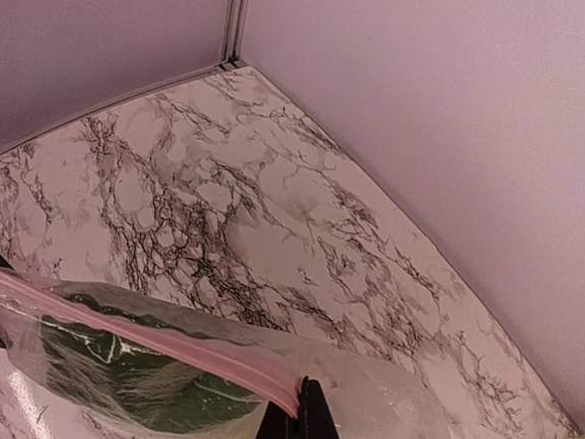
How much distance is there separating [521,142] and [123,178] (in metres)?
0.55

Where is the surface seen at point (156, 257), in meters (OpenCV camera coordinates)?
(-0.171, 0.047, 0.412)

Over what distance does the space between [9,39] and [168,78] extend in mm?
347

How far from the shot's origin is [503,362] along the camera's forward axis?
0.43m

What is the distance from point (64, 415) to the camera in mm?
279

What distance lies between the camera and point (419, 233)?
1.753ft

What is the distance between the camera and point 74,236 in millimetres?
397

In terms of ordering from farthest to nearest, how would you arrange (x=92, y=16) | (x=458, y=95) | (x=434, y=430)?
(x=92, y=16) → (x=458, y=95) → (x=434, y=430)

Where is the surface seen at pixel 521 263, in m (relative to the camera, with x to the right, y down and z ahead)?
(0.332, 0.062, 0.427)

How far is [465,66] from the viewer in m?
0.38

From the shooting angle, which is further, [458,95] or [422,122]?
[422,122]

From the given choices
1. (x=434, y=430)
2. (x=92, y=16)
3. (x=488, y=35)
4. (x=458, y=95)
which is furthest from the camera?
(x=92, y=16)

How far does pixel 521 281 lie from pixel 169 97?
663mm

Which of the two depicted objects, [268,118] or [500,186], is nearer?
[500,186]

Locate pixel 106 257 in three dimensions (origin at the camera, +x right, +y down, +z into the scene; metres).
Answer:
(-0.236, 0.047, 0.395)

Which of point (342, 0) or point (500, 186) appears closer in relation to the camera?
point (500, 186)

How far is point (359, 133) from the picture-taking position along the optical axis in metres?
0.57

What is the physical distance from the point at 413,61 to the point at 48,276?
0.56 metres

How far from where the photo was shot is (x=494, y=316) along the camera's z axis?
1.596 ft

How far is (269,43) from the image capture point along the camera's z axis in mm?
631

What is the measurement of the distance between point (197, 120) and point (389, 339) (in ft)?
1.49

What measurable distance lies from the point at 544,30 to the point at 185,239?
51.0cm

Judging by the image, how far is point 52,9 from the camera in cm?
39.2
